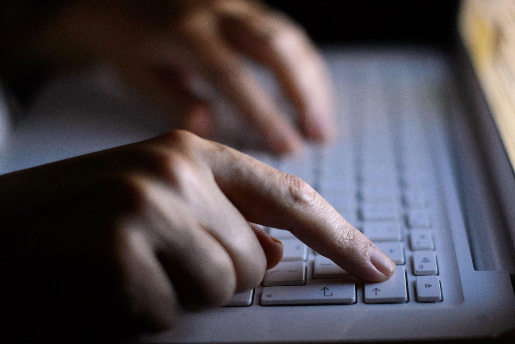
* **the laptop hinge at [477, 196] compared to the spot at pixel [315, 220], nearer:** spot at pixel [315, 220]
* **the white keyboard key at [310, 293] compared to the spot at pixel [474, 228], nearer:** white keyboard key at [310, 293]
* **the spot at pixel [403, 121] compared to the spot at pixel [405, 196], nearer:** spot at pixel [405, 196]
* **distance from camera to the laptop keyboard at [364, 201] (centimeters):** 27.8
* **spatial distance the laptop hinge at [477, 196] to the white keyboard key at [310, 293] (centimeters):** 11.3
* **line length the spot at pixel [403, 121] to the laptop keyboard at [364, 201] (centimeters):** 9.9
